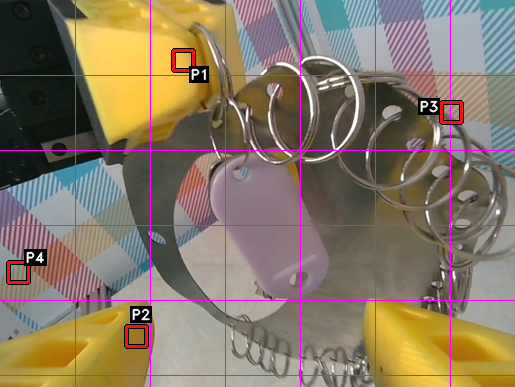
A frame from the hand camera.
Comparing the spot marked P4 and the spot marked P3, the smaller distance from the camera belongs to the spot marked P3.
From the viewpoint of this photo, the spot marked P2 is 3.2 in away.
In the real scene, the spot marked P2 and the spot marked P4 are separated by 32.2 in, point to point.
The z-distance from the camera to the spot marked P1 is 3.2 in.
